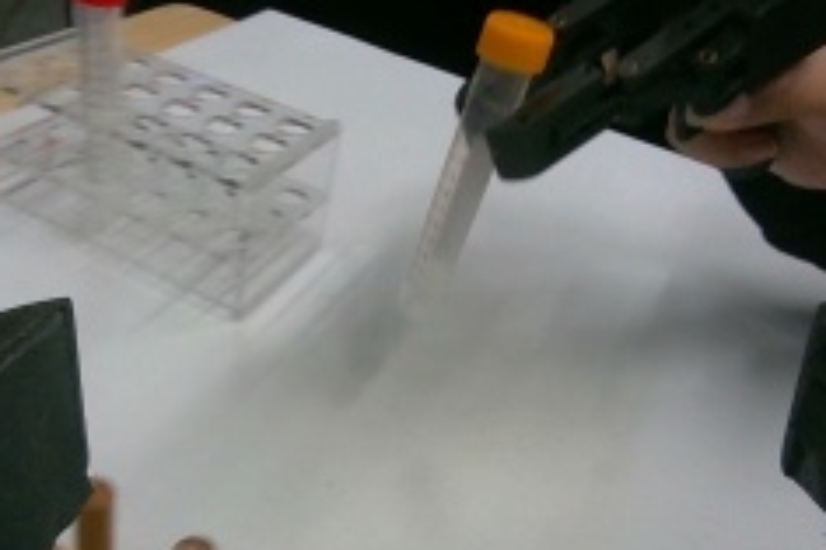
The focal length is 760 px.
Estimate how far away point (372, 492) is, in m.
0.289
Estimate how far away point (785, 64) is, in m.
0.234
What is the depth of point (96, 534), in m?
0.185
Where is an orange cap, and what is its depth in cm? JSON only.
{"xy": [516, 43], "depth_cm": 21.9}
